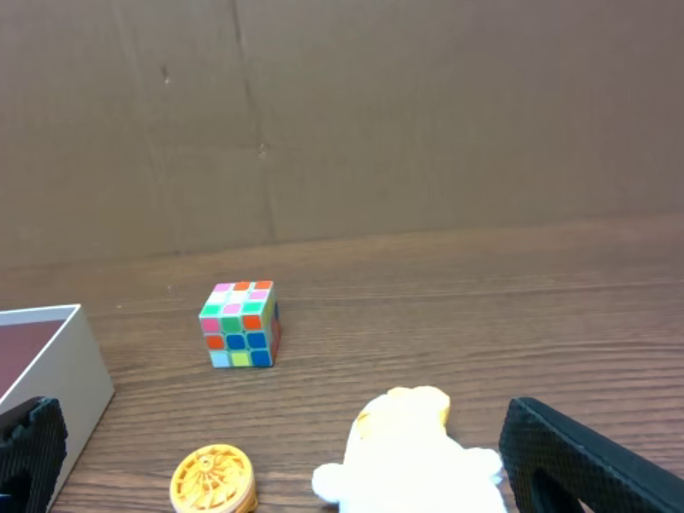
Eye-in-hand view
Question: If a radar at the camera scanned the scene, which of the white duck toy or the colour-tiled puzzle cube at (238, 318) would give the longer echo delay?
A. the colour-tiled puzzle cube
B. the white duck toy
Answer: A. the colour-tiled puzzle cube

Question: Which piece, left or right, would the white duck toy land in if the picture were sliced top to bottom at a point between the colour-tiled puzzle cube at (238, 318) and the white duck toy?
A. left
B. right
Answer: B. right

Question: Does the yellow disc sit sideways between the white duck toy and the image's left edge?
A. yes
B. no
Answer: A. yes

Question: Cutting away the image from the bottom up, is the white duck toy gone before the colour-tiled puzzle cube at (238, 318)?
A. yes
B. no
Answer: A. yes

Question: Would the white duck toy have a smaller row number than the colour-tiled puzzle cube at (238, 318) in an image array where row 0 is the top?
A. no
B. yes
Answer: A. no

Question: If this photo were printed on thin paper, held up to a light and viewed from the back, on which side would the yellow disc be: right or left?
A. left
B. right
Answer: B. right

